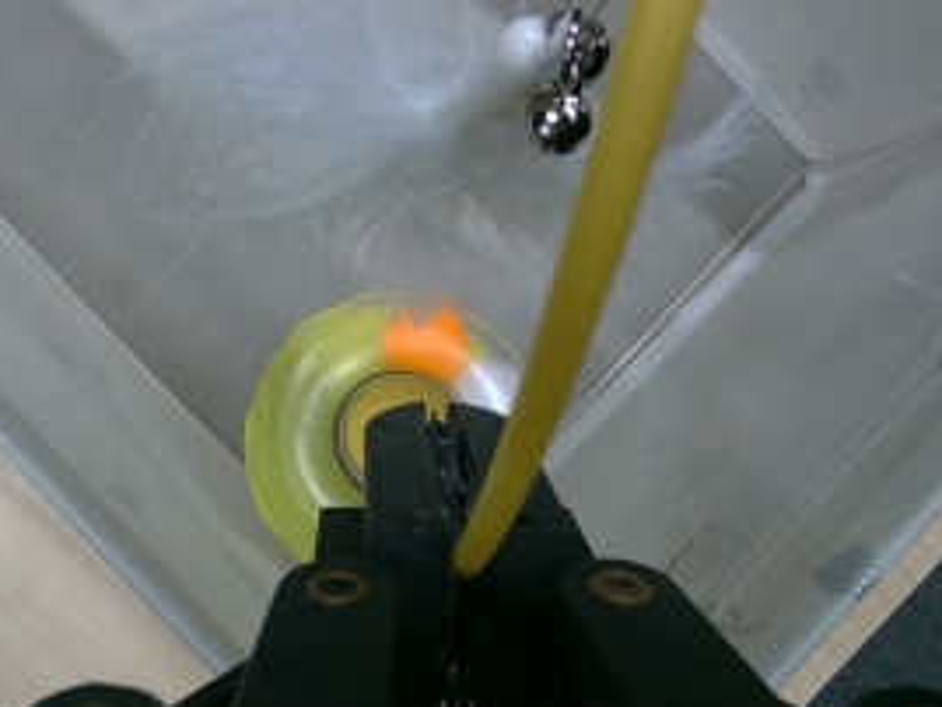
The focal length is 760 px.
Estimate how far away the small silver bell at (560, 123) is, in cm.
31.7
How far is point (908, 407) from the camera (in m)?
0.162
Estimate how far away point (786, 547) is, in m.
0.159
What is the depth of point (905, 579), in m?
0.339
